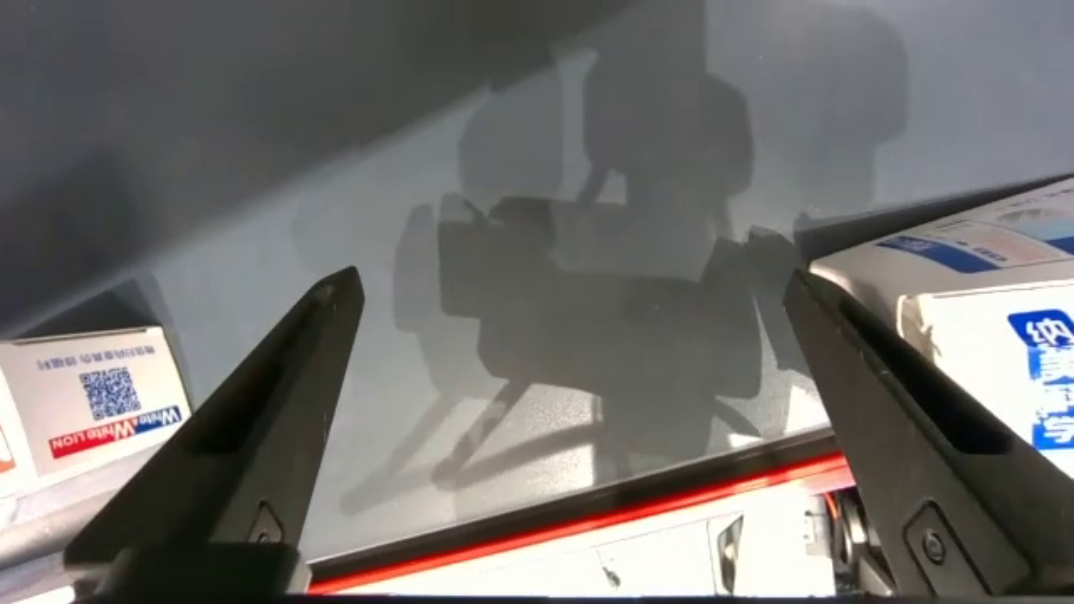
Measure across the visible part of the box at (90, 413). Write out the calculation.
Actual span ≈ 4.5 cm
Edges: (83, 334), (96, 466)
Span in pixels = √((96 − 83)² + (466 − 334)²) = 133 px
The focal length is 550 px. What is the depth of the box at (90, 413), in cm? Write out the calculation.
Depth = focal length × actual span / span in pixels = 550 × 4.5 / 133 = 18.6 cm
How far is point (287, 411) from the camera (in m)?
0.090
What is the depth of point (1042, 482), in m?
0.071
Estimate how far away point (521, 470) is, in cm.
17.6
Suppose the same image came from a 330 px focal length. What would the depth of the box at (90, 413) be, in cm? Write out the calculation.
Depth = focal length × actual span / span in pixels = 330 × 4.5 / 133 = 11.2 cm
